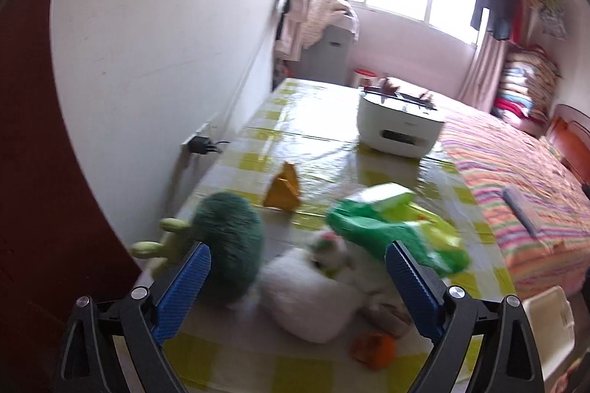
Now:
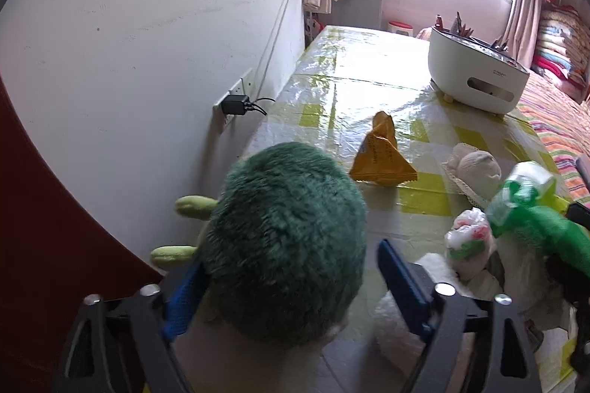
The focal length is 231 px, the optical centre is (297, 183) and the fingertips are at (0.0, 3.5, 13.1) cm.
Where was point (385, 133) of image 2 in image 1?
[285, 176]
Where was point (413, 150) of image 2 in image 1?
[317, 189]
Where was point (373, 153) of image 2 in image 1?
[276, 189]
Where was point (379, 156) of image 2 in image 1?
[280, 191]
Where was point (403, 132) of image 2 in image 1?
[314, 175]
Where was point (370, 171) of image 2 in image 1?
[275, 201]
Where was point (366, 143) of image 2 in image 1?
[272, 182]
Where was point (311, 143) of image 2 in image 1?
[243, 181]
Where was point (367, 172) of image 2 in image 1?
[273, 203]
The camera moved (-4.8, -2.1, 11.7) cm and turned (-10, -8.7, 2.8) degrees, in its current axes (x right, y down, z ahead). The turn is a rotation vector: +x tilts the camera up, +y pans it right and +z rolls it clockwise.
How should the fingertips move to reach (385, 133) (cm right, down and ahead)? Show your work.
Match in image 1: (285, 176)
Lens distortion: too large to triangulate
Estimated depth ≈ 19.3 cm
Right of the camera ≈ 7.9 cm
Down from the camera ≈ -4.5 cm
From the fingertips = (right, down, depth) - fingertips = (7.9, -4.5, 19.3) - (0.0, 3.5, 13.1) = (7.9, -8.0, 6.2) cm
Between the fingers? no
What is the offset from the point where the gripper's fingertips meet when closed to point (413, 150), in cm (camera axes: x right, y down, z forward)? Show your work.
Match in image 1: (317, 189)
Lens distortion: too large to triangulate
Estimated depth ≈ 24.5 cm
Right of the camera ≈ 13.7 cm
Down from the camera ≈ -3.8 cm
From the fingertips = (right, down, depth) - fingertips = (13.7, -3.8, 24.5) - (0.0, 3.5, 13.1) = (13.7, -7.3, 11.4) cm
Between the fingers? no
